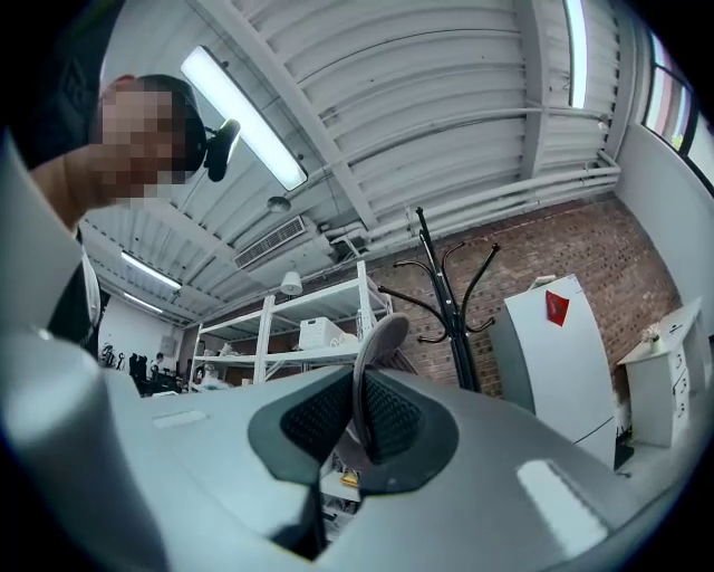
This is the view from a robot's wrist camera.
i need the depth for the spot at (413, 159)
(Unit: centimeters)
131.0 centimeters

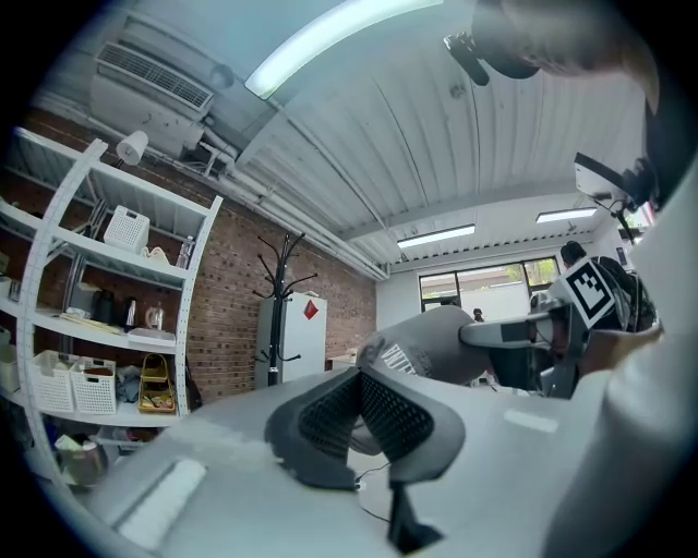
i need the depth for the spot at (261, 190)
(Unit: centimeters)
141.0 centimeters

